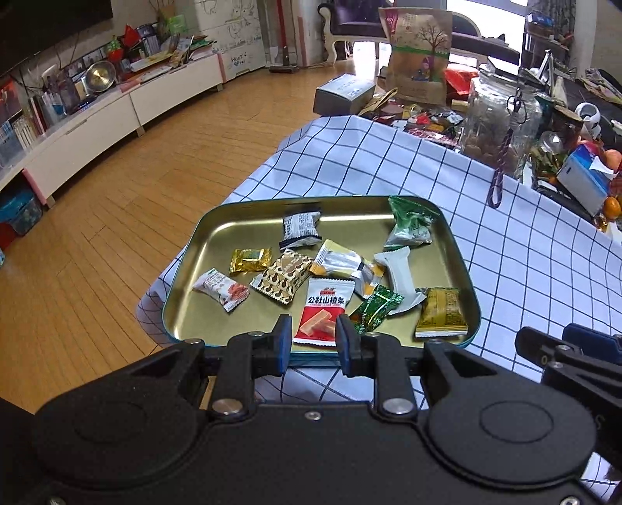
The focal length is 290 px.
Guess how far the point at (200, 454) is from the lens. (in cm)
4 cm
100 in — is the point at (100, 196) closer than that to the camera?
yes
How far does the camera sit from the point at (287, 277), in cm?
30 cm
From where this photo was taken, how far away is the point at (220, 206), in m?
0.37 m
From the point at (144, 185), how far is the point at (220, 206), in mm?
931 mm
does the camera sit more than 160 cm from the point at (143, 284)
no
